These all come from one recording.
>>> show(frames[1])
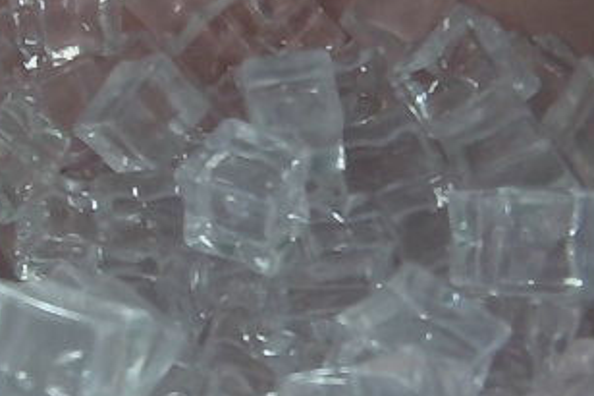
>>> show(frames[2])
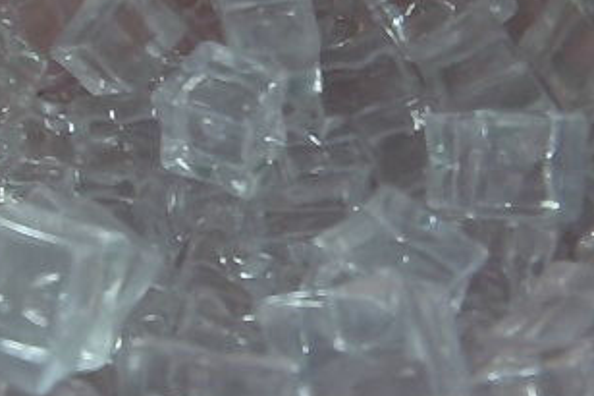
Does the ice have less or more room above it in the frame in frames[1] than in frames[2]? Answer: more
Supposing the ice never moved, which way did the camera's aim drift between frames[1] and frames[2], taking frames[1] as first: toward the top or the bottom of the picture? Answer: the bottom
